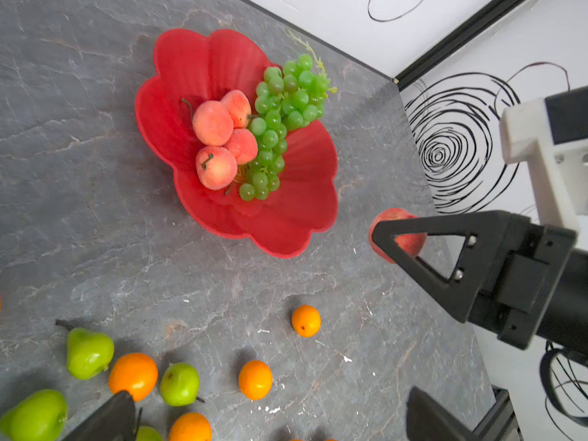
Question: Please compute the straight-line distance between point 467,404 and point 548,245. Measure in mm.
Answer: ~507 mm

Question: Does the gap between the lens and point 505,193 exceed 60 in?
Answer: No

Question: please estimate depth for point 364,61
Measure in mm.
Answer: ~726 mm

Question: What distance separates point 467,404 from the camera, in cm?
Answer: ~53.8 cm

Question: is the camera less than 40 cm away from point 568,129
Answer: Yes

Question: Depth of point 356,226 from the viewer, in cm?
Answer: ~48.3 cm

